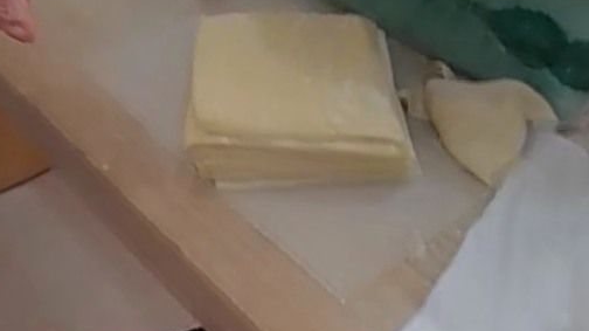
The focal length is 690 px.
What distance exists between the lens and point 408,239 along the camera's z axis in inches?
11.62

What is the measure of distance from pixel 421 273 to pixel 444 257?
0.041ft

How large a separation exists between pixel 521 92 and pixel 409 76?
6.2 centimetres

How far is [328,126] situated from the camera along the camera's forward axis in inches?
11.94

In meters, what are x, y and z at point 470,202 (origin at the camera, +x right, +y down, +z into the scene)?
(0.078, 0.017, 0.311)

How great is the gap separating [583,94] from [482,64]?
51 millimetres

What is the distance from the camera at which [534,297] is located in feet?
0.888

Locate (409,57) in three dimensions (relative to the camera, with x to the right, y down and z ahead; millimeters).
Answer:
(64, -60, 390)

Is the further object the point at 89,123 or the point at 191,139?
the point at 89,123

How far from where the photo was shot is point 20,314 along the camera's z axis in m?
1.213

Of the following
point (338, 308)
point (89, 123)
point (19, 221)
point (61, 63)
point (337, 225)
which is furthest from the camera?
point (19, 221)

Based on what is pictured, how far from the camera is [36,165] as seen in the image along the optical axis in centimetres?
120.0

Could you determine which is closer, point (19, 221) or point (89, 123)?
point (89, 123)

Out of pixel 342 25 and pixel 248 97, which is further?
pixel 342 25

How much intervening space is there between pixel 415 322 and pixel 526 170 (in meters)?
0.103

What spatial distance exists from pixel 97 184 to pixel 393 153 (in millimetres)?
976

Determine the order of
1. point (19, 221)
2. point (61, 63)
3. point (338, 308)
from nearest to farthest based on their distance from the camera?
point (338, 308)
point (61, 63)
point (19, 221)

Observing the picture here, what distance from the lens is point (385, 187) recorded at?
1.044ft

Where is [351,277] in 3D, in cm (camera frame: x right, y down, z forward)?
(2.3, 4.5, 28.0)

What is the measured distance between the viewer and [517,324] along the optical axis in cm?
26.4

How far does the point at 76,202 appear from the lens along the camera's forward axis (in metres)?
1.215

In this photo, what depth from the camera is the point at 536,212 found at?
0.298 metres

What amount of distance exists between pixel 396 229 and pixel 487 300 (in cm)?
4.8
